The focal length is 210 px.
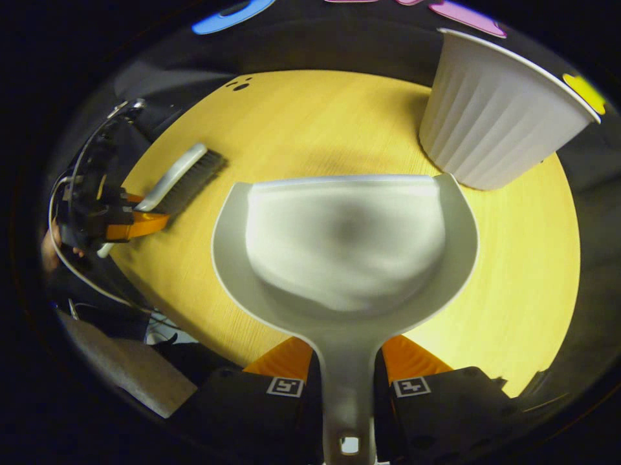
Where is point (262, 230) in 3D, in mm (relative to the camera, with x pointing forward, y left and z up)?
(186, 44, 2)

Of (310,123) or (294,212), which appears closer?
(294,212)

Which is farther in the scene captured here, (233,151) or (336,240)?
(233,151)

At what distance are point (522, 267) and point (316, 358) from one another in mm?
353

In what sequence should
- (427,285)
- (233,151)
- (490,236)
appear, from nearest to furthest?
(427,285), (490,236), (233,151)

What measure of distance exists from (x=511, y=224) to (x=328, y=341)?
356 millimetres

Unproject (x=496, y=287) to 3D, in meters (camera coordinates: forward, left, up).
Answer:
(0.202, -0.269, -0.094)

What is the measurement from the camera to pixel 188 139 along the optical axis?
0.428 m

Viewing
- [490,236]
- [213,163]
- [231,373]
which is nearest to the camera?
[231,373]

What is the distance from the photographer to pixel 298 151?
33.8 cm

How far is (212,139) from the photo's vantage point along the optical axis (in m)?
0.402

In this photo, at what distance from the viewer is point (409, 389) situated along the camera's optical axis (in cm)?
5.3

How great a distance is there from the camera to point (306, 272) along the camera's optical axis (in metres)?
0.166

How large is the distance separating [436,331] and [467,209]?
0.197 metres

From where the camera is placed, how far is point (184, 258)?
1.025 feet

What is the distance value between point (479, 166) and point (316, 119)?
1.033 feet

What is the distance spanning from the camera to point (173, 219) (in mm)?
343

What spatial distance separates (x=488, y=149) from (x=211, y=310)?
1.499 ft

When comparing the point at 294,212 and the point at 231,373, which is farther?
the point at 294,212

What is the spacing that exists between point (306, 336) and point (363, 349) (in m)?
0.035

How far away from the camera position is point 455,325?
0.203m

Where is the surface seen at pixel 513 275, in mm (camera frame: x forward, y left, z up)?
(198, -310, -76)

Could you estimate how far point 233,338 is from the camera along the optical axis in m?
0.256
